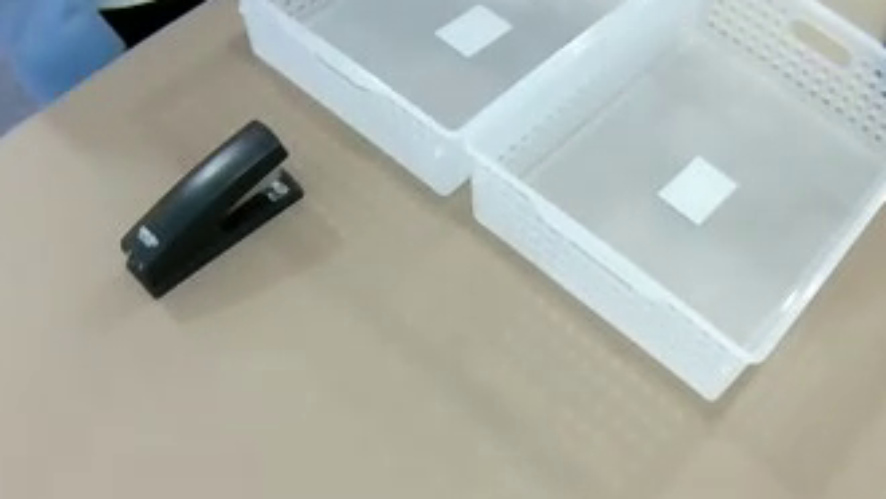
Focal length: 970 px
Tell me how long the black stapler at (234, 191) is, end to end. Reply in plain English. In the real world, the longest dimension of the black stapler at (234, 191) is about 0.117 meters.
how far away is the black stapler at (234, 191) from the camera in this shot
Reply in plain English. The estimated depth of the black stapler at (234, 191) from the camera is 0.568 meters.
